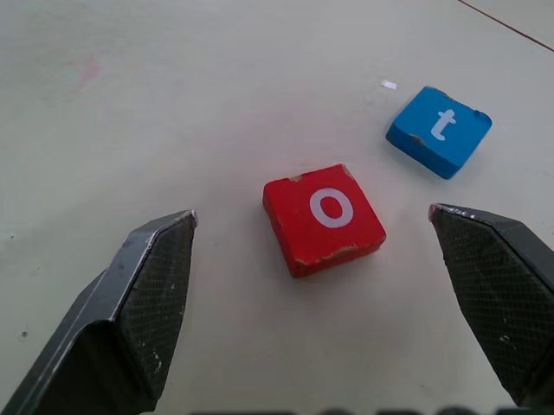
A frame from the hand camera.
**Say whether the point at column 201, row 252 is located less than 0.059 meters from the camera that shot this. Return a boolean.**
false

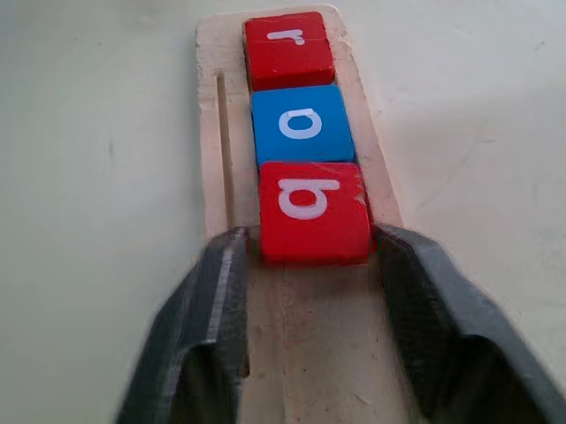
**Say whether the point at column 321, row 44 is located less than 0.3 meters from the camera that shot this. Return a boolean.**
true

